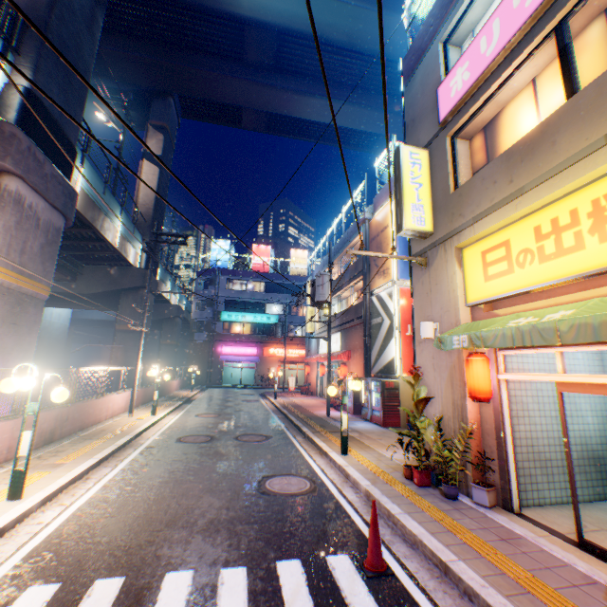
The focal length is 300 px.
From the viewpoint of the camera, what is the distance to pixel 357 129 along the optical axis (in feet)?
92.3

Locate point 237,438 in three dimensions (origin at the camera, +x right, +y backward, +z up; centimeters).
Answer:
(-250, -1152, -513)

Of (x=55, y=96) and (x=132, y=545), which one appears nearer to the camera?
(x=132, y=545)

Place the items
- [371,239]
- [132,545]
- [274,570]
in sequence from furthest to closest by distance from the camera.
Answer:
[371,239], [132,545], [274,570]

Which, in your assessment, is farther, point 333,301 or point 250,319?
point 250,319

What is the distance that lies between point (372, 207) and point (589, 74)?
44.9 ft

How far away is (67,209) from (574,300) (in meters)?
15.5

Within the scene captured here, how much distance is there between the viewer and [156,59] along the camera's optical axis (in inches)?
879

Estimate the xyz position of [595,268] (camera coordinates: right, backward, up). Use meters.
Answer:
(4.20, -4.38, 0.50)

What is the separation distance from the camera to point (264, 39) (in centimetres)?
2181

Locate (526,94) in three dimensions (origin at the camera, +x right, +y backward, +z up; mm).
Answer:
(4605, -6258, 4312)

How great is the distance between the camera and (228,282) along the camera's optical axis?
4262 cm

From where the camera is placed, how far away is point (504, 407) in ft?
19.5

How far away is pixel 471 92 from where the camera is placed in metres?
6.89

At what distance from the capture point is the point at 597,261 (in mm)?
4348

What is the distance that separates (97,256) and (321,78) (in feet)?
72.9

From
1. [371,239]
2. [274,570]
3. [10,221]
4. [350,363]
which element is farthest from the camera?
[350,363]

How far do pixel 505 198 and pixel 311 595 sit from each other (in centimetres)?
706

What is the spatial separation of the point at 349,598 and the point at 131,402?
13.9 meters

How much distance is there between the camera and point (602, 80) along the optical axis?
171 inches

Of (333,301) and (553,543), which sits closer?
(553,543)

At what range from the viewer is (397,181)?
27.0 feet

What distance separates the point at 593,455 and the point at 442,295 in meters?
4.48
